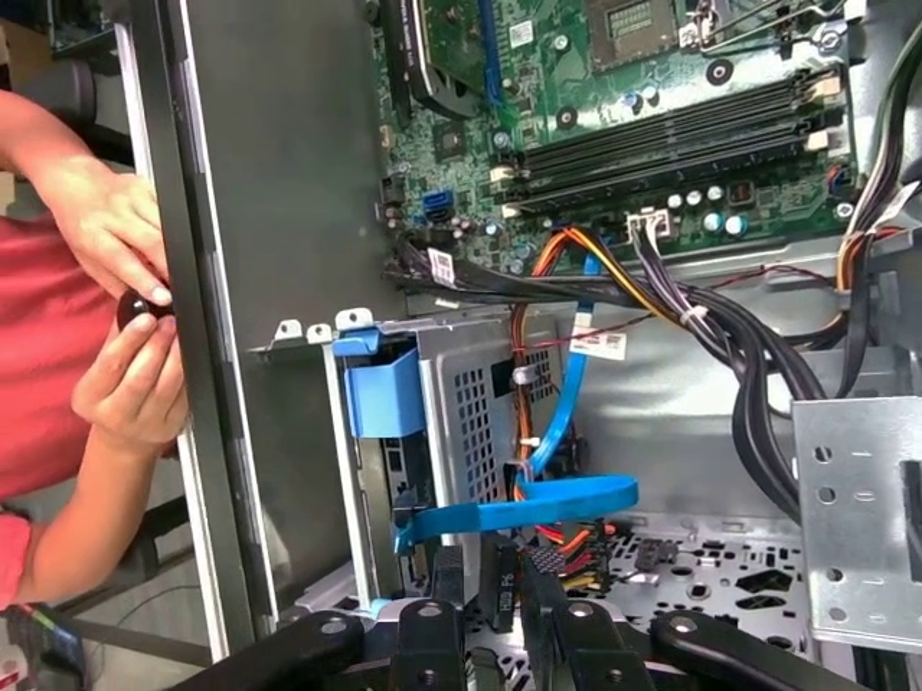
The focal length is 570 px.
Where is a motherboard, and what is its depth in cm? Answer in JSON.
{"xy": [689, 121], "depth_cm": 27.3}
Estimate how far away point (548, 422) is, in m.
0.299
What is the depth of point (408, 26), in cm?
26.8
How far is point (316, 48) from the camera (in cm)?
31.5
